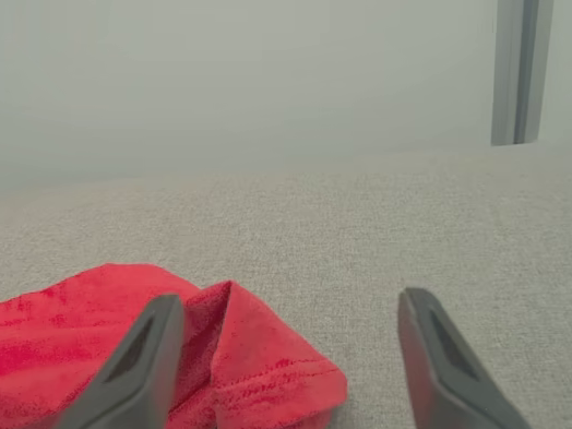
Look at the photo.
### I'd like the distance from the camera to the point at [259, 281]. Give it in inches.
12.5 inches

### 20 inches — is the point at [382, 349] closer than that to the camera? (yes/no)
yes

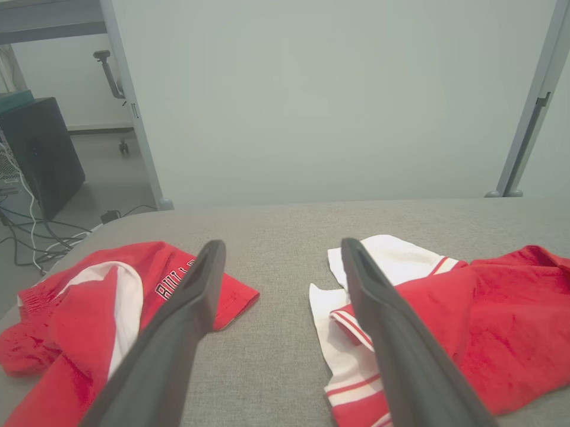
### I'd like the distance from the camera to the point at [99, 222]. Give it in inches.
53.1 inches

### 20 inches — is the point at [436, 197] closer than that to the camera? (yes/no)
no

